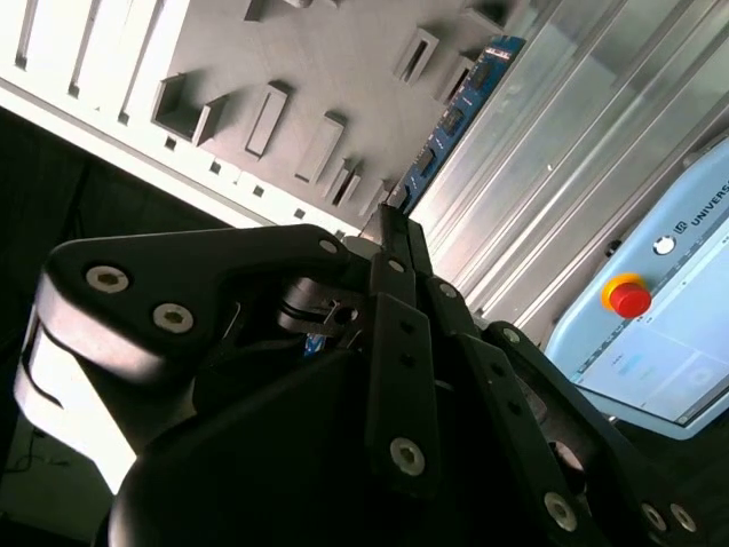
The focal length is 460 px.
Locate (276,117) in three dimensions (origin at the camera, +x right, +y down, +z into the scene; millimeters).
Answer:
(-66, -117, 339)

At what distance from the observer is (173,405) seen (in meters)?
0.073

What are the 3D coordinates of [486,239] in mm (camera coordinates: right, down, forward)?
(109, -30, 405)

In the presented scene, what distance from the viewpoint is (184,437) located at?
0.061 metres

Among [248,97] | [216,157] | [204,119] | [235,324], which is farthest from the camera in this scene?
[216,157]

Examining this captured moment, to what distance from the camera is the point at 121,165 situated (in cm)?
37.1

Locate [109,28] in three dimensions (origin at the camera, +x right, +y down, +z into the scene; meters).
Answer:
(-0.186, -0.179, 0.324)

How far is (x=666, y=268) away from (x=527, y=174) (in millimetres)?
138

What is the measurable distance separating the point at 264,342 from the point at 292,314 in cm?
1.0

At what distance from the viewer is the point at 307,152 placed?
0.355 m

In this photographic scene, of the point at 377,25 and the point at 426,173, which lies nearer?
the point at 426,173

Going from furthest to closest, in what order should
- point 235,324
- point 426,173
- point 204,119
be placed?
point 204,119 → point 426,173 → point 235,324

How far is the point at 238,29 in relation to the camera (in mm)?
316

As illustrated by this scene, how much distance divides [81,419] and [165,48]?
1.094ft

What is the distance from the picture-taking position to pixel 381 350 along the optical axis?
0.087 meters

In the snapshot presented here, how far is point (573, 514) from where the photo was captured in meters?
0.070

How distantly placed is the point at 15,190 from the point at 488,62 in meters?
1.424

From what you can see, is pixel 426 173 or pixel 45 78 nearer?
pixel 426 173

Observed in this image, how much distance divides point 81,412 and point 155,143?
0.343 meters

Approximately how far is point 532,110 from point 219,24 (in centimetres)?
24.1

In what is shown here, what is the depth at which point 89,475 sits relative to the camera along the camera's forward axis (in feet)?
5.281

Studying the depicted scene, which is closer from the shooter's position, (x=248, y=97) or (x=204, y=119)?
(x=204, y=119)

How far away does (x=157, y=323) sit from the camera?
70 mm
